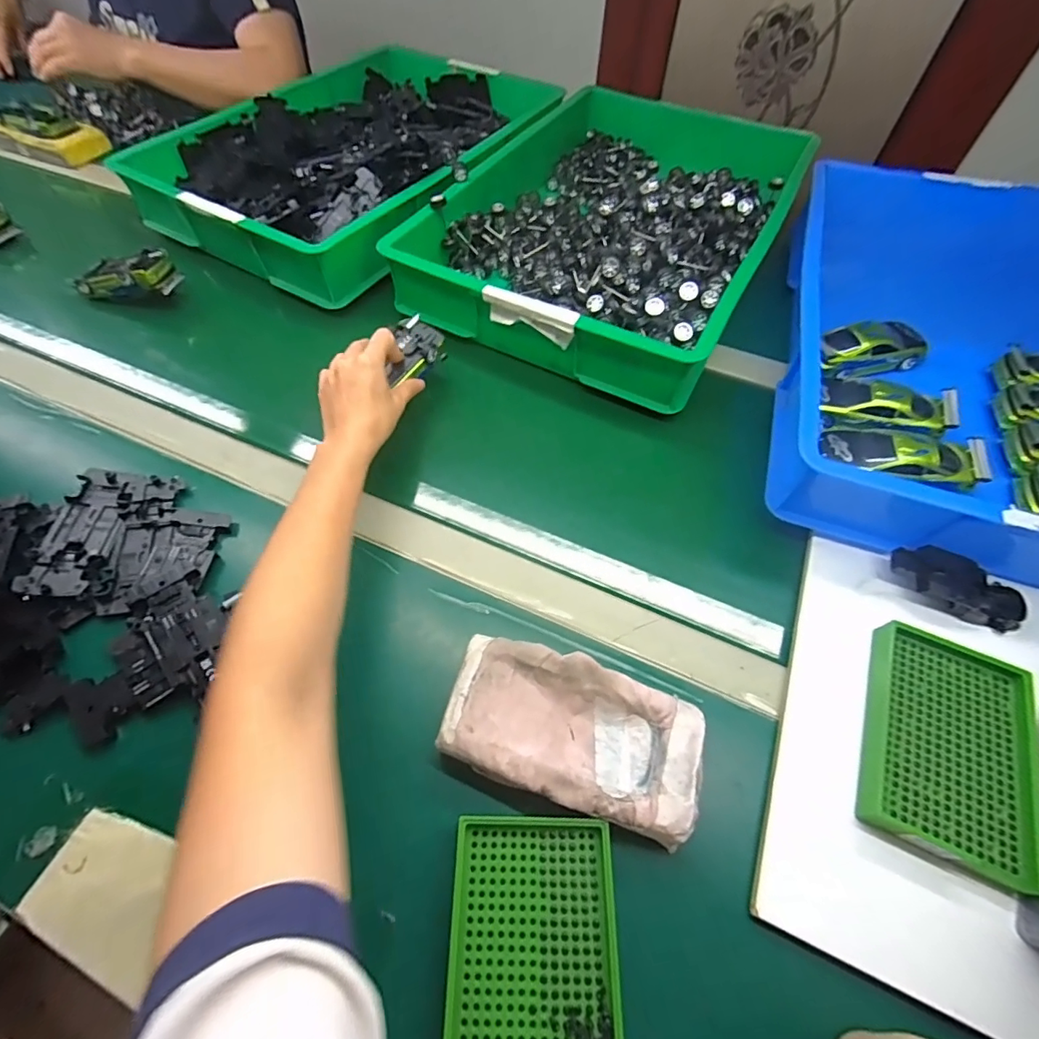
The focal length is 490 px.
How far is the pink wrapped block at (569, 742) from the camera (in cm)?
33.1
